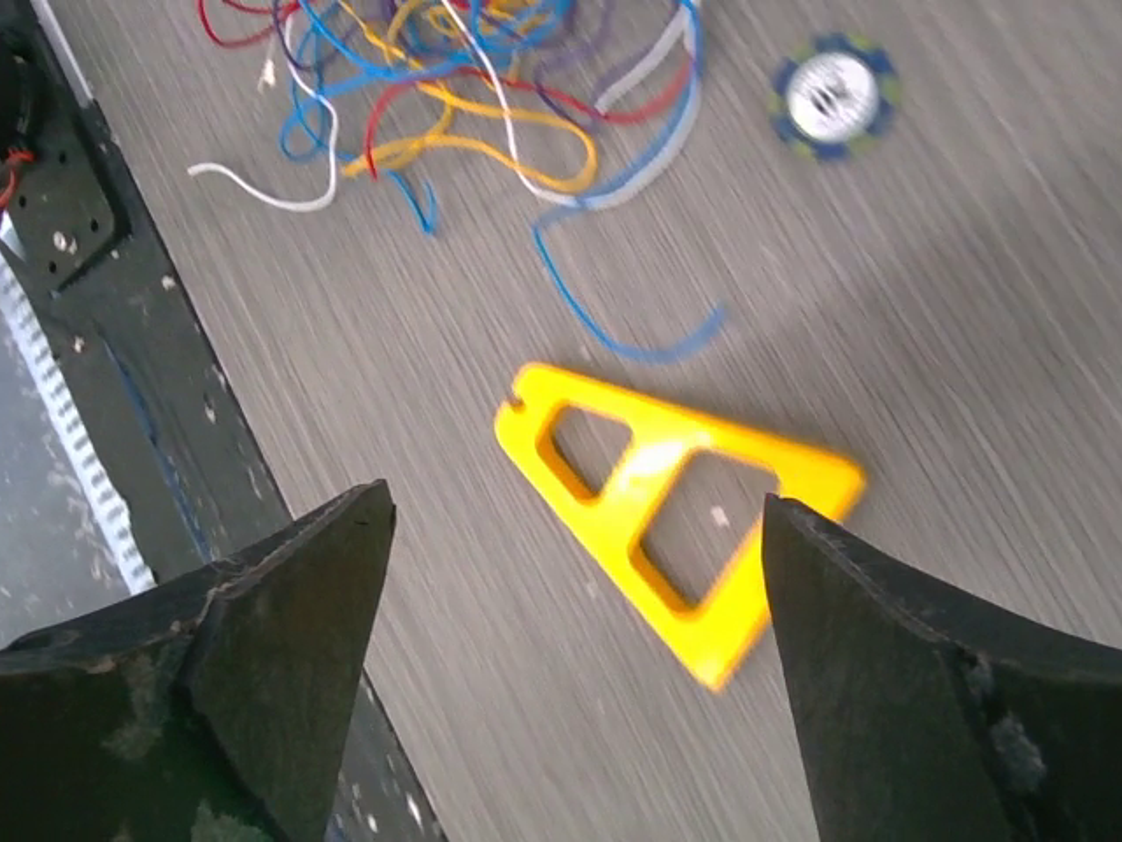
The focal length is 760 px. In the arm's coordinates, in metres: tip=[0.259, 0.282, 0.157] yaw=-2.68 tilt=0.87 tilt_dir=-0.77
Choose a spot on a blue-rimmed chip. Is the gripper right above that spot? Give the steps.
Blue-rimmed chip: at (833, 100)
Where the gripper would land: (711, 446)
Error right in the image: about 0.038 m
Error up in the image: about 0.116 m
Image right, in the arm's axes = (cos(yaw), sin(yaw)) = (cos(-2.68), sin(-2.68)) = (-0.895, -0.445)
Image up, in the arm's axes = (-sin(yaw), cos(yaw)) = (0.445, -0.895)
Move = error right * image right + error up * image up = 0.038 * (-0.895, -0.445) + 0.116 * (0.445, -0.895) = (0.018, -0.121) m
New position = tip + move = (0.259, 0.282) + (0.018, -0.121) = (0.277, 0.161) m
Length of the move = sqrt(0.018^2 + (-0.121)^2) = 0.122 m
Lined up (within 0.02 m)? 0.122 >= 0.02, so no
